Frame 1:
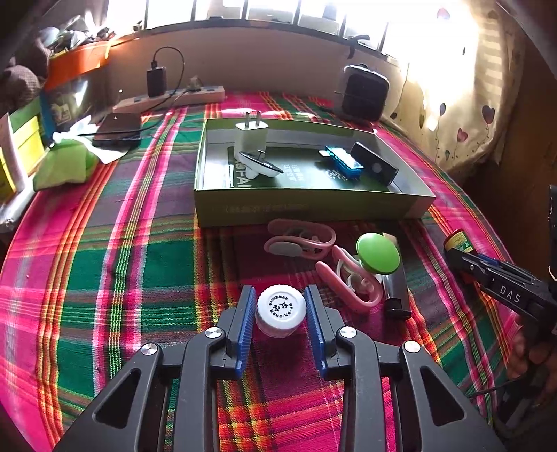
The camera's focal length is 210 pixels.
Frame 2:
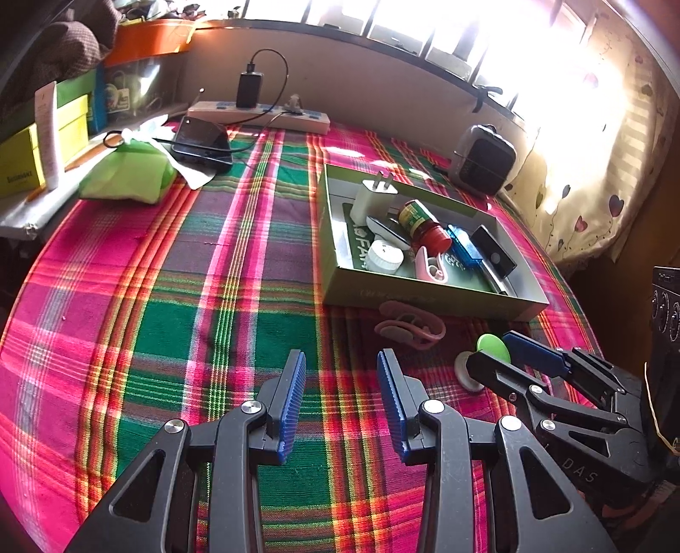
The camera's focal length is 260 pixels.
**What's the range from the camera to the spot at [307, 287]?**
181 mm

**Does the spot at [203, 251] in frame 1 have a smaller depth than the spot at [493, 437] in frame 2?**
no

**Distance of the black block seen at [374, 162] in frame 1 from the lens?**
237 mm

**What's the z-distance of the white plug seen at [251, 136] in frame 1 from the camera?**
203 mm

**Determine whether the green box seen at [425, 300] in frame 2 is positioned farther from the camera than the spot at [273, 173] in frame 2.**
no

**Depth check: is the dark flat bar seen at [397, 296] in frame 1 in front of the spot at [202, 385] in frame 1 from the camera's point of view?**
no

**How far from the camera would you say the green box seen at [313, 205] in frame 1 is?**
160 mm

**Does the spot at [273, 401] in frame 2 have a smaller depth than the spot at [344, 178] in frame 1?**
yes

